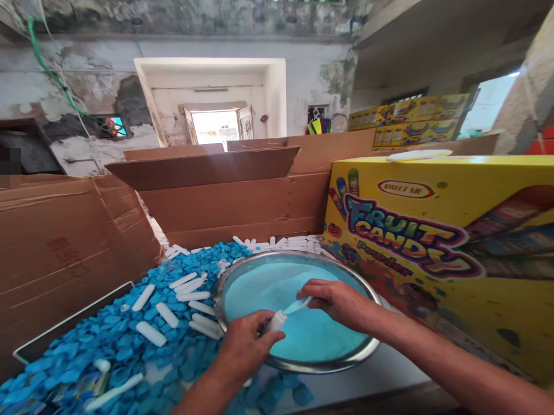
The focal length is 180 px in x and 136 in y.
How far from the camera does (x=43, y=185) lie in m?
0.281

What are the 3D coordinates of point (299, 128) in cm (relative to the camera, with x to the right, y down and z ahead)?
(33.4, -172.1, 310.8)

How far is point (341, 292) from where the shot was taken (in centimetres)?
28.6

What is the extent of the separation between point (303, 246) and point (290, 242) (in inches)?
2.22

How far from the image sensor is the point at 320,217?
0.811 metres

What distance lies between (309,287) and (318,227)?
559mm

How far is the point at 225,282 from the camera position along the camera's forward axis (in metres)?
0.489

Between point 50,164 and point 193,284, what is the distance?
4.770 m

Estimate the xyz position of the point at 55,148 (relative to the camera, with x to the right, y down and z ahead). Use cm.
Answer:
(-329.3, -119.3, 210.8)

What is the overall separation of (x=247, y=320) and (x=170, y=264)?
451 mm

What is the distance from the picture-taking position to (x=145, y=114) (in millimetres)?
2249

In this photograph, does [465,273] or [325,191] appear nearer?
[465,273]

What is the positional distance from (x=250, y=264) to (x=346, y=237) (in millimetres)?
335

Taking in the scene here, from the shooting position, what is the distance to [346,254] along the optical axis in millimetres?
672

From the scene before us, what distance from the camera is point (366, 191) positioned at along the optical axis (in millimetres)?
540

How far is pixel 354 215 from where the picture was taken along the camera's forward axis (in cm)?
59.2

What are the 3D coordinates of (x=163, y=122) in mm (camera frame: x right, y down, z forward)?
(-2106, -2123, 3043)

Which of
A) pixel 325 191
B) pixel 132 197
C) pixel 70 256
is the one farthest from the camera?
pixel 325 191

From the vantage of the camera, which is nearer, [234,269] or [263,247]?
[234,269]

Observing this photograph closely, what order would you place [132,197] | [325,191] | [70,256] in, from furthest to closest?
[325,191] > [132,197] > [70,256]

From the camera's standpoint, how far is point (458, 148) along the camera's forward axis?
82.2 cm

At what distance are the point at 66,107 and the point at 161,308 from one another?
3.361 meters

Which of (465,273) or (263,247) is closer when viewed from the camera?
(465,273)
